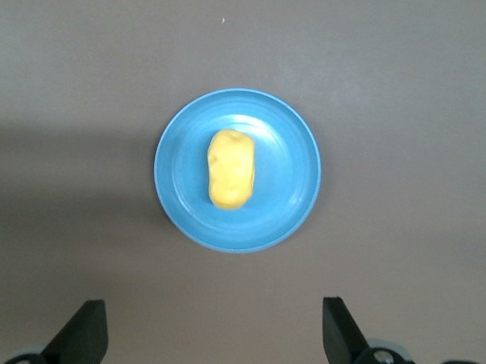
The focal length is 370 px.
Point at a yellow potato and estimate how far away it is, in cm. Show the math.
Location: (231, 146)
Edges: (231, 129), (231, 208)
Size in pixels = 208 - 129 = 79 px
Physical size ~ 8.9 cm
Distance from the camera = focal length * physical size / size in pixels = 370 * 8.9 / 79 = 41.7 cm
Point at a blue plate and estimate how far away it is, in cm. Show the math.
Location: (288, 162)
Edges: (154, 170), (320, 170)
Size in pixels = 320 - 154 = 166 px
Physical size ~ 19.6 cm
Distance from the camera = focal length * physical size / size in pixels = 370 * 19.6 / 166 = 43.7 cm
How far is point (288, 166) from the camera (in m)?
0.448
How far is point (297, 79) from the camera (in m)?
0.439
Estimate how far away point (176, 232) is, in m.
0.471
